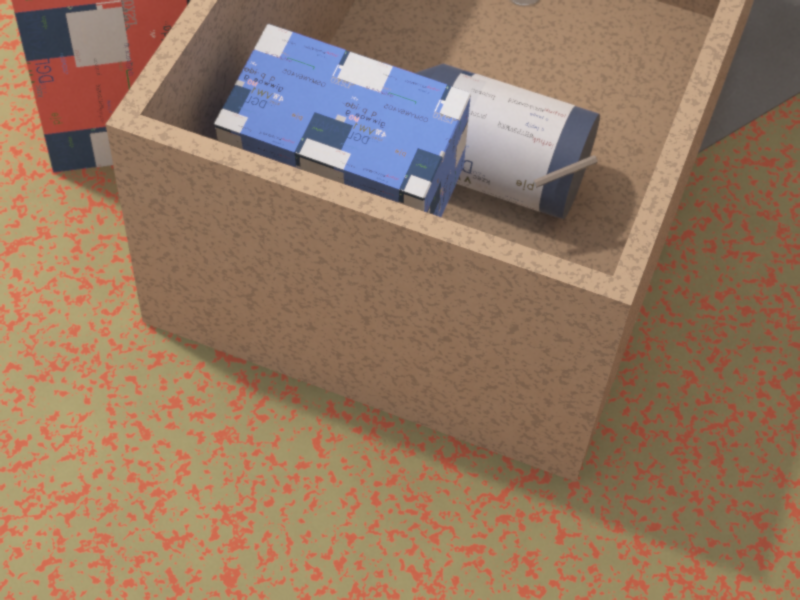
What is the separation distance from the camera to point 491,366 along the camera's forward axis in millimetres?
727

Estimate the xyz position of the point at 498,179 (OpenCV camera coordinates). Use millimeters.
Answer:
(57, -70, 849)

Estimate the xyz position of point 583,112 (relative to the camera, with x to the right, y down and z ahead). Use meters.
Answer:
(0.107, -0.109, 0.847)

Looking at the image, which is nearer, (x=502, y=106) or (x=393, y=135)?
(x=393, y=135)

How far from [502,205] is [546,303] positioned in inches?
8.89

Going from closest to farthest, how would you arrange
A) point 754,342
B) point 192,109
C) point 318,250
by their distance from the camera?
point 318,250, point 192,109, point 754,342

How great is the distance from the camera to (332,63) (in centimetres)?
75.9

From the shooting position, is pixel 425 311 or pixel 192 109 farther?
pixel 192 109

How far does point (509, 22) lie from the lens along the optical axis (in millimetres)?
973

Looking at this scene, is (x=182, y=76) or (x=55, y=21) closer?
(x=182, y=76)

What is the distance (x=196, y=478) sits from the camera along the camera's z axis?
778 millimetres

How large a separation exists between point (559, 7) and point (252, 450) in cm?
38.8

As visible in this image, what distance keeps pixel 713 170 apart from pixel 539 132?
0.464 ft

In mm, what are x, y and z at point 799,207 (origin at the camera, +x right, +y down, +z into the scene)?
(247, -57, 900)

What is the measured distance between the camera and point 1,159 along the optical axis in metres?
0.895

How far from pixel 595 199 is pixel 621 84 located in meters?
0.099

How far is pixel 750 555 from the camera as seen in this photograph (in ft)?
2.515

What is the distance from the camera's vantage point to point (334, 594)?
74.4 centimetres

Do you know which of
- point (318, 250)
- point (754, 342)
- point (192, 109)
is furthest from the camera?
point (754, 342)

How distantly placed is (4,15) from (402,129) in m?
0.358

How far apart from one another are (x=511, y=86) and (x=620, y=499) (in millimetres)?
251

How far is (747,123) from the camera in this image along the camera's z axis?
0.936 metres

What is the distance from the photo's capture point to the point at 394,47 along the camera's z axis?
955 millimetres
